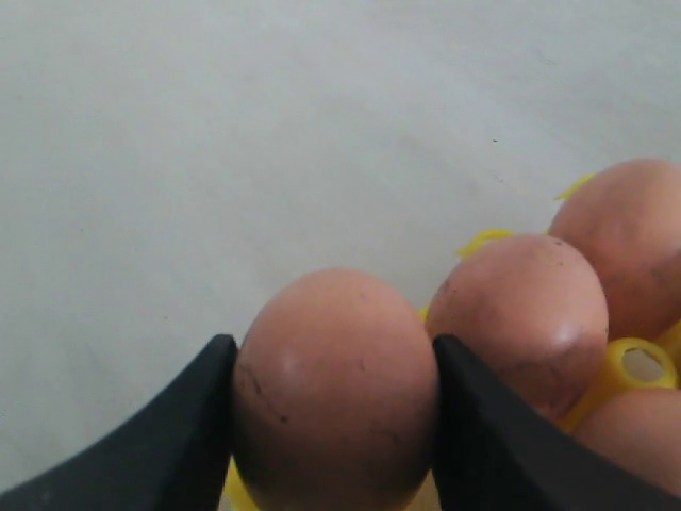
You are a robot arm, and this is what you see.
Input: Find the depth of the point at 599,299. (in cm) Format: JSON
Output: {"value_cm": 11.9}
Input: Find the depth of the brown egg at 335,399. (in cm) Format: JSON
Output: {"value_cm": 8.7}
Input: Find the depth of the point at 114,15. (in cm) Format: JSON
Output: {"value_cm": 35.3}
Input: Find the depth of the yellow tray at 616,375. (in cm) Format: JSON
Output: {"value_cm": 12.2}
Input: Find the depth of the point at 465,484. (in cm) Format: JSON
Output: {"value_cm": 9.5}
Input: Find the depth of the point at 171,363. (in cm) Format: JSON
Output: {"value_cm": 19.0}
